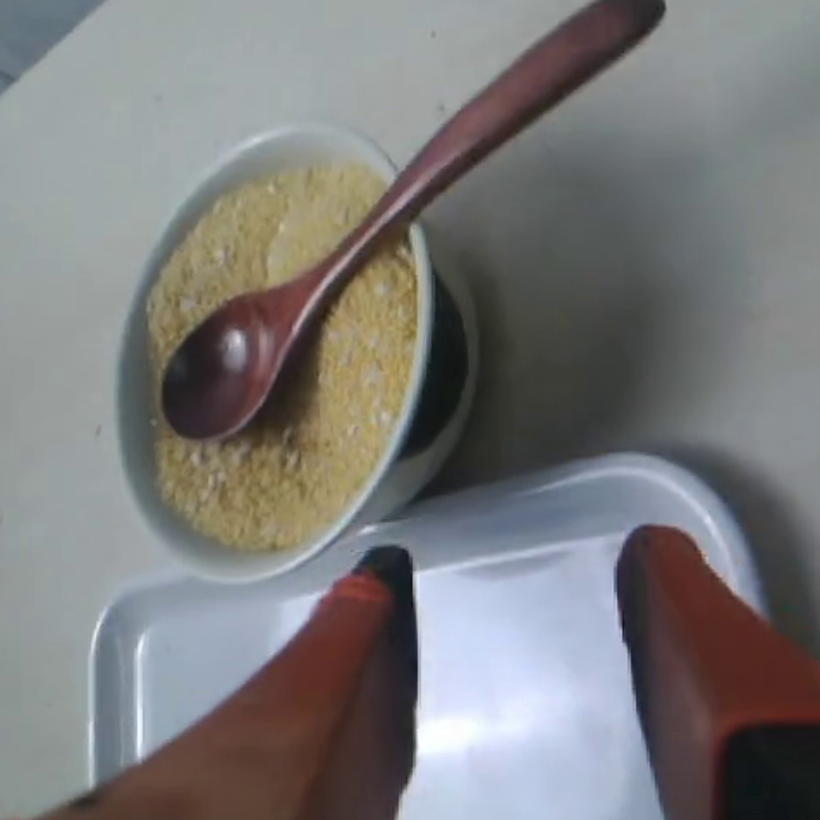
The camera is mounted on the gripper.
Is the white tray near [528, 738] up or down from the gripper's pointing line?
It's down in the gripper's frame.
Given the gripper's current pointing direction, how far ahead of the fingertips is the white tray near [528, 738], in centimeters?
Around 7.1 centimetres to go.
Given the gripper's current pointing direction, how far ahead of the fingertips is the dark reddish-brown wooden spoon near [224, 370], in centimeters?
Around 12.3 centimetres to go.
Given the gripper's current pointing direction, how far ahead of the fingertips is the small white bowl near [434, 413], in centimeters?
Around 8.8 centimetres to go.
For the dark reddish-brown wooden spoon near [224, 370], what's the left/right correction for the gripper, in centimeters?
That's 8.1 centimetres to the left.
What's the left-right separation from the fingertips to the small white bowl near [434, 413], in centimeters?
Maybe 2.0 centimetres to the left.
